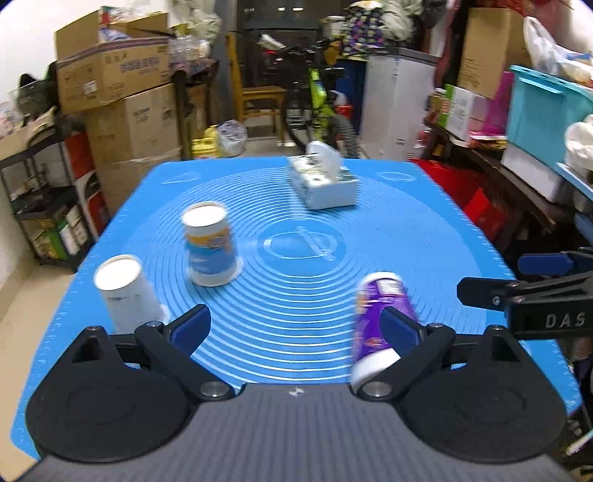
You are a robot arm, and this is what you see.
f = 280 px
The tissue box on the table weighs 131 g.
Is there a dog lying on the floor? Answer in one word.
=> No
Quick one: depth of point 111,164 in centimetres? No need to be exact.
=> about 91 cm
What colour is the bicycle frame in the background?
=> Bright yellow-green
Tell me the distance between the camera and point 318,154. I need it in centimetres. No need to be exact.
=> about 47 cm
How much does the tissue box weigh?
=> 131 g
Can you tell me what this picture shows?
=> A robot gripper faces a table with a few canisters and a tissue box on it, in a cluttered room with cardboard boxes and a bicycle behind.
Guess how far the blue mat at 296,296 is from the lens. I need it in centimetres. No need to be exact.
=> about 32 cm
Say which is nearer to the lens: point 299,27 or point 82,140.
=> point 82,140
